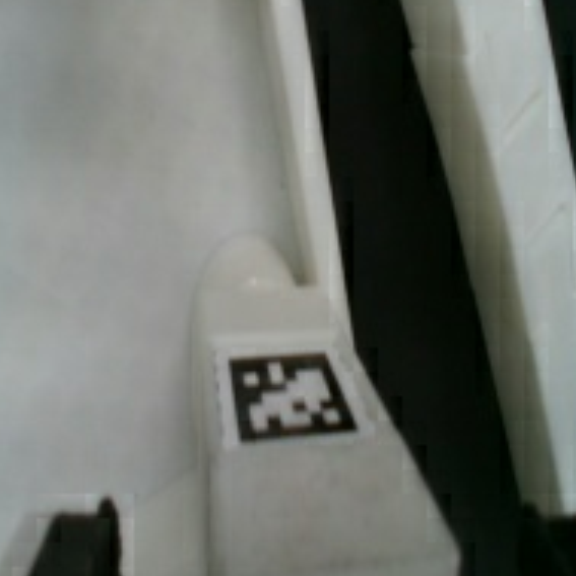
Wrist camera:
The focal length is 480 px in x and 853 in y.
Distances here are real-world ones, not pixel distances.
| point (501, 16) distance from point (483, 224) | 3.6 cm |
| lens-to-point (25, 416) distance | 13.8 cm |
| point (315, 288) camera range | 12.3 cm |
| point (501, 16) vs point (483, 224) farther | Point (483, 224) |
| measured depth of point (492, 492) | 18.3 cm |
| lens-to-point (504, 53) distance | 12.1 cm |
